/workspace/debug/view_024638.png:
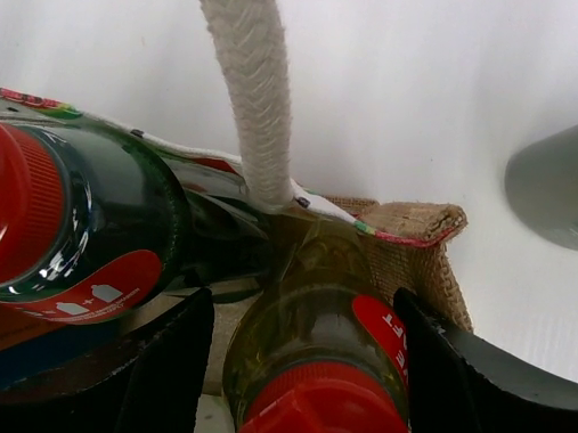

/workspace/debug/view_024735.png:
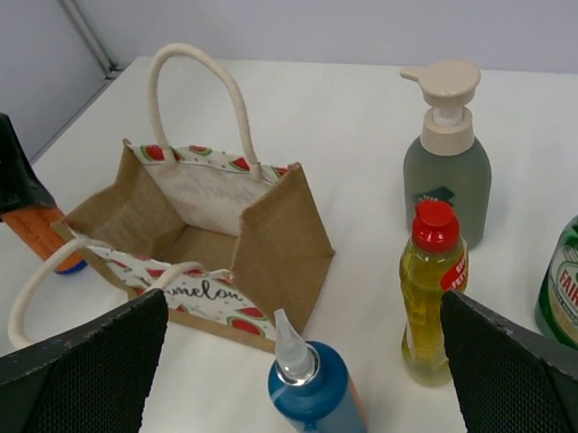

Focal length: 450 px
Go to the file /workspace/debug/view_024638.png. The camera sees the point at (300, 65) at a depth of 27 cm.
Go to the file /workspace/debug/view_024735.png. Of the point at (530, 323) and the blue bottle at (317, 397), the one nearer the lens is the blue bottle at (317, 397).
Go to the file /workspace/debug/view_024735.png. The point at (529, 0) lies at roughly 58 cm from the camera.
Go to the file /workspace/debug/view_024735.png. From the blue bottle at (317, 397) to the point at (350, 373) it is 16 cm.
